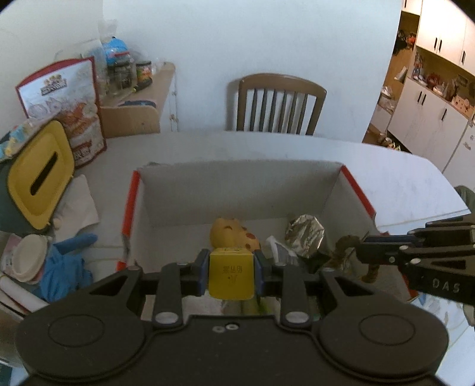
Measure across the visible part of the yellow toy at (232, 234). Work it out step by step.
True size ≈ 5.8 cm
Edge pixels: (209, 233), (255, 236)
Apparent size = √((255 − 209)² + (236 − 233)²) = 46 px
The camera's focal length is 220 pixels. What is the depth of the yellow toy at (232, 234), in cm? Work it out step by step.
Depth = focal length × true size / apparent size = 220 × 5.8 / 46 = 27.7 cm
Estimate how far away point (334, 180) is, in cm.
29.9
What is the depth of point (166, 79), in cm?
75.2
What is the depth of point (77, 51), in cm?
41.0
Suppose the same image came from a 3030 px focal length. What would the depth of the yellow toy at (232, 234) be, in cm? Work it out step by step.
Depth = focal length × true size / apparent size = 3030 × 5.8 / 46 = 382.0 cm
